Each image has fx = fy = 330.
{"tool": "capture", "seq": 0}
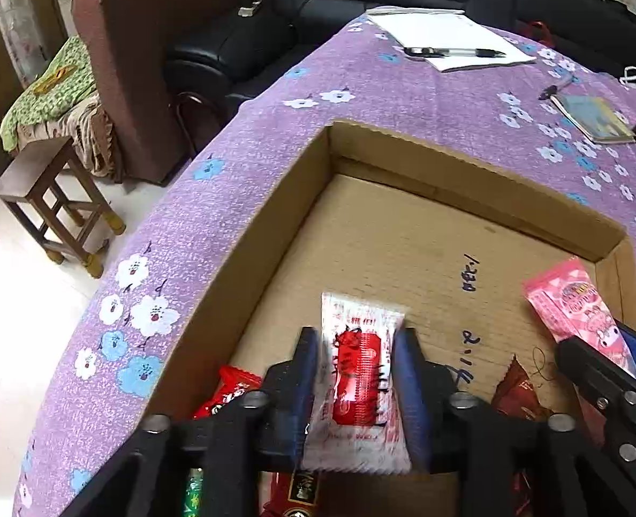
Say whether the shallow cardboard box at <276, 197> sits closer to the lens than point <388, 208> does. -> Yes
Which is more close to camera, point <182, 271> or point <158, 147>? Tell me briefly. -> Point <182, 271> is in front.
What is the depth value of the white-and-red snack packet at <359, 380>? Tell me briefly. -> I'd estimate 0.112 metres.
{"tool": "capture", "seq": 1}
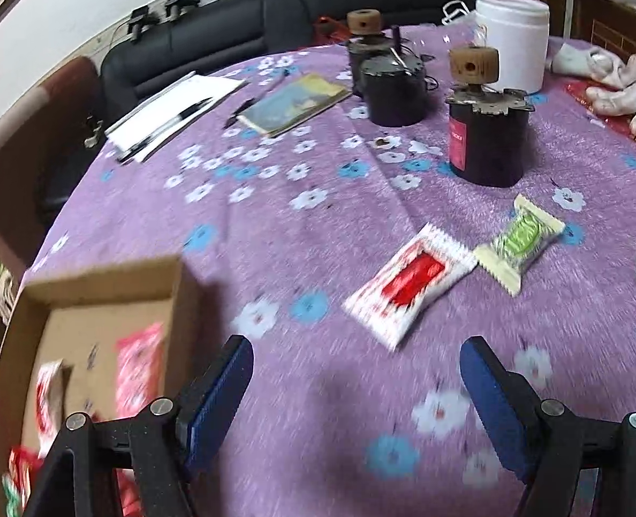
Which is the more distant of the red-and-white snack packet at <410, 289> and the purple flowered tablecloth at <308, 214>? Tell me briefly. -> The farther one is the purple flowered tablecloth.
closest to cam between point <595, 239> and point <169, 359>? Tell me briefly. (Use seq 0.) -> point <169, 359>
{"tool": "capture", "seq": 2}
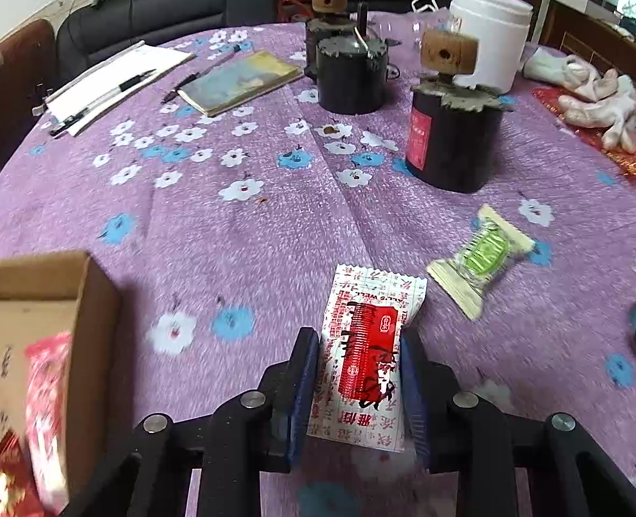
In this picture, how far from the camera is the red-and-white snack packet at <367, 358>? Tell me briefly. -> That's 0.109 metres.
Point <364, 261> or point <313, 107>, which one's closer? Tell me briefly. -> Point <364, 261>, I think.
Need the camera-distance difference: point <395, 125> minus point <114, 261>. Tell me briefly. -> 0.065 metres farther.
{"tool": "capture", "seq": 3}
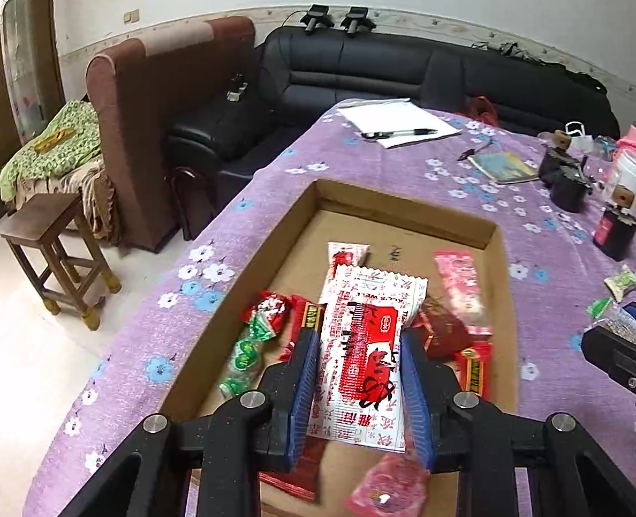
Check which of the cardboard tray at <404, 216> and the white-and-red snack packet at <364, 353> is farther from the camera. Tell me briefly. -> It would be the cardboard tray.
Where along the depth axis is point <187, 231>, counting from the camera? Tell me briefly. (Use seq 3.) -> Somewhere near 1.448 metres.
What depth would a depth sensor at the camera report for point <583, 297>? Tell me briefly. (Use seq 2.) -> It's 0.143 metres away.
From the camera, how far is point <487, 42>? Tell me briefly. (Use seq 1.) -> Roughly 0.247 metres from the viewpoint.
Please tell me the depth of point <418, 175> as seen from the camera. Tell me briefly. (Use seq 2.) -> About 0.192 metres.
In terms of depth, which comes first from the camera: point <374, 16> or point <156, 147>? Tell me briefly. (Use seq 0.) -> I'd say point <374, 16>.
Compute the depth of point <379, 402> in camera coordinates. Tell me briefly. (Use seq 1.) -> Approximately 0.142 metres.
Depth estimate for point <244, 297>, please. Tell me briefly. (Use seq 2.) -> Roughly 0.156 metres.
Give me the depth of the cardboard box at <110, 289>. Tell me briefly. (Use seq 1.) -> About 0.200 metres.
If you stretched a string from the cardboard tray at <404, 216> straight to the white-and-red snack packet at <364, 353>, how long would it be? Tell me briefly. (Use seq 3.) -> 0.244 metres
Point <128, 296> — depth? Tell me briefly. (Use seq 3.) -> Approximately 1.224 metres.
